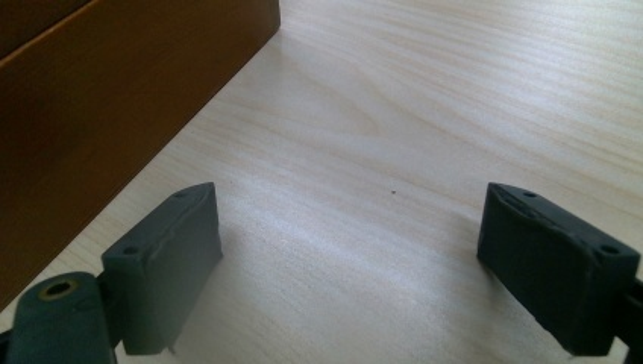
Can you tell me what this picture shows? Two dark gripper fingers are held apart over a pale wood-grain surface, with a dark brown wooden-looking object at the upper left.
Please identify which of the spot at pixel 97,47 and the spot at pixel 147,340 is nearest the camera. the spot at pixel 147,340
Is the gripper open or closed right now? The gripper is open, with a wide gap between its two fingers.
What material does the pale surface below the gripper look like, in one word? Wood
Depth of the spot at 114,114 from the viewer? 10.5 cm
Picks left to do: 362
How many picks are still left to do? 362 picks
